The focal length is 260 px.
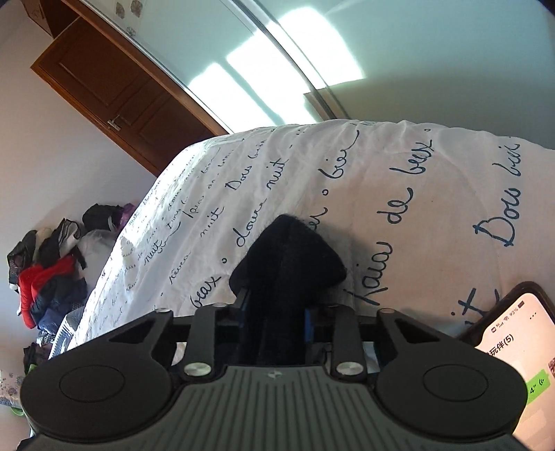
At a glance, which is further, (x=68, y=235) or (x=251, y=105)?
(x=68, y=235)

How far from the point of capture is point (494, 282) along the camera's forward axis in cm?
8.1

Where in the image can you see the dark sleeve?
[288,257]

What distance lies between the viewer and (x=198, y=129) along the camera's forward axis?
2.376 metres

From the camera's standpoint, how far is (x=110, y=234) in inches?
70.78

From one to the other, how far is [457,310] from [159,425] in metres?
0.114

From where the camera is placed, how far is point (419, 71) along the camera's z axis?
0.460 meters

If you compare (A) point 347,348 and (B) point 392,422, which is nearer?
(B) point 392,422

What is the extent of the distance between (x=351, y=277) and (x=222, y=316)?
72mm

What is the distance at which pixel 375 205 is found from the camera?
0.148m

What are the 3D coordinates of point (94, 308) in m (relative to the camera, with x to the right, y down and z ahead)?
(-0.422, 0.179, 0.481)

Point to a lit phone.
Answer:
(513, 354)

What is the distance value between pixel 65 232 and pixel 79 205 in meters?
0.288

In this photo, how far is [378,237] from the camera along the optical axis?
13.6 centimetres

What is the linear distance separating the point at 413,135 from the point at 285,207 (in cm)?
11.5

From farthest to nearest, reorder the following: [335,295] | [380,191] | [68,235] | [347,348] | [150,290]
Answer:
[68,235] → [150,290] → [380,191] → [335,295] → [347,348]

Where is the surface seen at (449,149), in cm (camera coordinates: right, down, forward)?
(10.7, -5.1, 12.8)

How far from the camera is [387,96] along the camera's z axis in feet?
1.960

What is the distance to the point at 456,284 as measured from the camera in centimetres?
9.4
